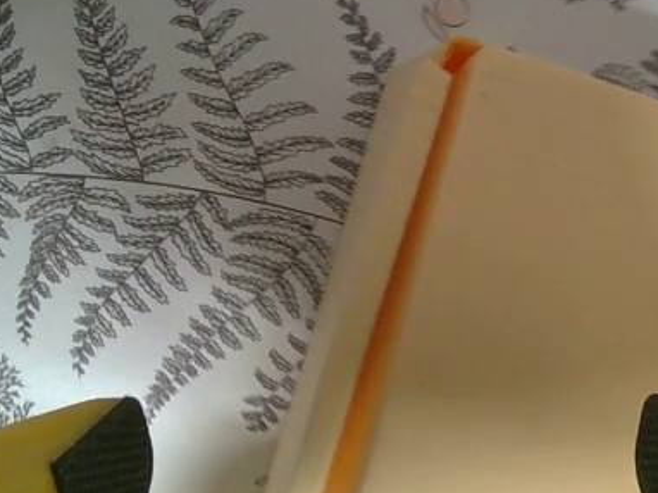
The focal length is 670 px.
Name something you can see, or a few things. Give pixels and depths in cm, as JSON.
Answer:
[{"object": "box", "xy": [650, 268], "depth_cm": 11.5}]

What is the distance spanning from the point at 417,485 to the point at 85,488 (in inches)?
2.26

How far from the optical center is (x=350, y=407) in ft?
0.385

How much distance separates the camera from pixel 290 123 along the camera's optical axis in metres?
0.139

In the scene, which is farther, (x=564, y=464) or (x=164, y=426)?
(x=164, y=426)

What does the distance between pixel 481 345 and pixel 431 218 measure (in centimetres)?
2.5

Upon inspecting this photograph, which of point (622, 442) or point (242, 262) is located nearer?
point (622, 442)

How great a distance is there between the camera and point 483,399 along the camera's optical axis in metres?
0.116

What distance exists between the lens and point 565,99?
0.346ft

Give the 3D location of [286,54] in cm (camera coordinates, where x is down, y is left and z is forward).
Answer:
(-4.0, 0.9, 13.6)

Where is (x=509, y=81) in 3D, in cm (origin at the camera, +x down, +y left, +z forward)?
(-2.6, -2.8, 10.2)

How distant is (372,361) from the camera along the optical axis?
11.5cm

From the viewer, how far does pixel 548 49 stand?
0.141m

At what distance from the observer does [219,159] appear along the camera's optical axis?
140mm

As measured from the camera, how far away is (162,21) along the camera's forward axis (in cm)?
13.3

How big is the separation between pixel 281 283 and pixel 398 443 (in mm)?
46

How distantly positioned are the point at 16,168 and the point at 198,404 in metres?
0.061
